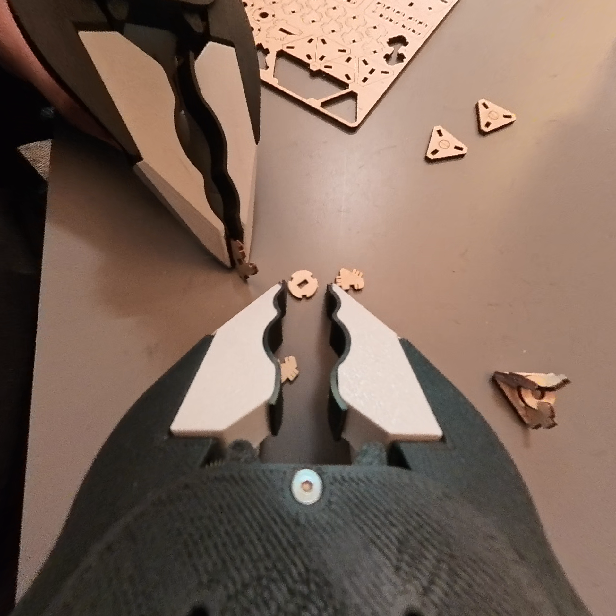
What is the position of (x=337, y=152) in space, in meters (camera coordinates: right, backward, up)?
(0.020, -0.182, 0.110)

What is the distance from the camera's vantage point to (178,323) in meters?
0.150

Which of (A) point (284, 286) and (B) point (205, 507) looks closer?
(B) point (205, 507)

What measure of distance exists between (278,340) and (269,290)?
2.6 cm

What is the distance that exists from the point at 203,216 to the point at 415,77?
7.96 inches

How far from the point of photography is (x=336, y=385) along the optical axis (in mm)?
76

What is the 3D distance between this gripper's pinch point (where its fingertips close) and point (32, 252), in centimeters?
17.8

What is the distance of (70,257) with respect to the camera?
159mm

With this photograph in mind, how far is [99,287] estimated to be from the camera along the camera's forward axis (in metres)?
0.155

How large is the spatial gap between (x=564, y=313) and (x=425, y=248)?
9.0 centimetres

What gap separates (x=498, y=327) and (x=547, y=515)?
0.313ft

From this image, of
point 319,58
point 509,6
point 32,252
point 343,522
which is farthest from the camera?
point 509,6

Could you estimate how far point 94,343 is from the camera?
14.7 cm

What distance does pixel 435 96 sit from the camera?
196mm

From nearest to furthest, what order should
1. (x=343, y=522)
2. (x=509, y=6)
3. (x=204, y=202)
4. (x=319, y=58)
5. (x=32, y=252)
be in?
(x=343, y=522) → (x=204, y=202) → (x=32, y=252) → (x=319, y=58) → (x=509, y=6)

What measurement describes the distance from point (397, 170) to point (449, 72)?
0.339ft

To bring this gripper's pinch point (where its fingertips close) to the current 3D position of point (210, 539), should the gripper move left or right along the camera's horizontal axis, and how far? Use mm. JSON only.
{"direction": "left", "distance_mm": 16}

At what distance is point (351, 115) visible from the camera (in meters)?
0.190

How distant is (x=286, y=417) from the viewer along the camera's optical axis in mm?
139

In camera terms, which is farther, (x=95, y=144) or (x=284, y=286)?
(x=95, y=144)

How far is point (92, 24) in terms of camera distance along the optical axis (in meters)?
0.092

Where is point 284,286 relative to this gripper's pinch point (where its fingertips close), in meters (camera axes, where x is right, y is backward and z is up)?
(-0.012, 0.016, -0.003)

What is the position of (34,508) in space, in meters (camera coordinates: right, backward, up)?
(-0.134, -0.126, -0.098)

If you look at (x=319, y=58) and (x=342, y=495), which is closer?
(x=342, y=495)

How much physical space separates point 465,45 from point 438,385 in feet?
0.937

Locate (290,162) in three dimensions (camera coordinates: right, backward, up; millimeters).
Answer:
(-12, -180, 101)

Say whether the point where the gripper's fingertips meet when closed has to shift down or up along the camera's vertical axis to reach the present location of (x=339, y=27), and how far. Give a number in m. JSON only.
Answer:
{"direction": "up", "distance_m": 0.210}
